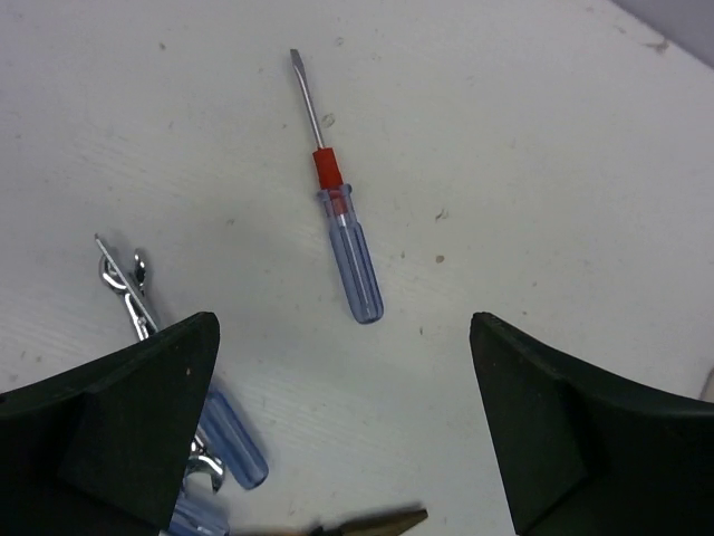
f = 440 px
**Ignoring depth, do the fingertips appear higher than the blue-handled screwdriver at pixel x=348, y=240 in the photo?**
no

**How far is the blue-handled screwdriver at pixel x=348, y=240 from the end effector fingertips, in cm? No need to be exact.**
9cm

